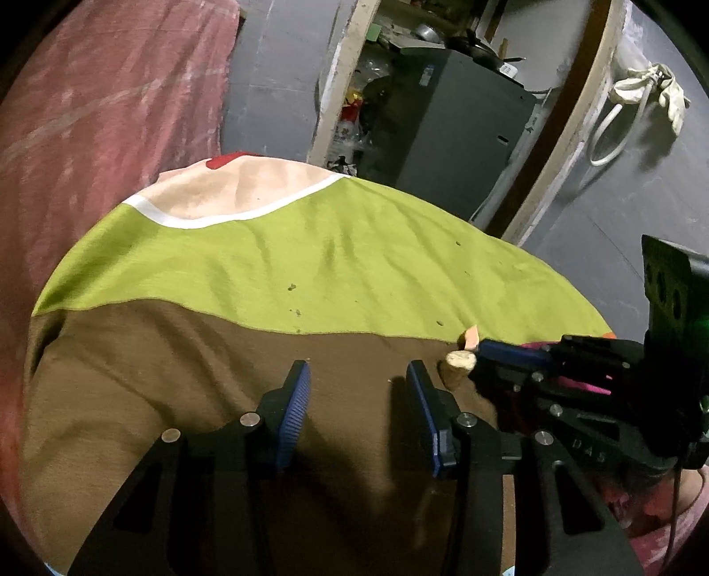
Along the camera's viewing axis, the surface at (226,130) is 45.5 cm out.
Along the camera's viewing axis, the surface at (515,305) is 20.4 cm out.
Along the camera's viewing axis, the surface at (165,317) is 10.5 cm out.
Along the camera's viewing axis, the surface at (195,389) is 9.4 cm out.
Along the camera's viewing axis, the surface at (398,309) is 16.6 cm out.
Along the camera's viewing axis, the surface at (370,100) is 120.6 cm out.
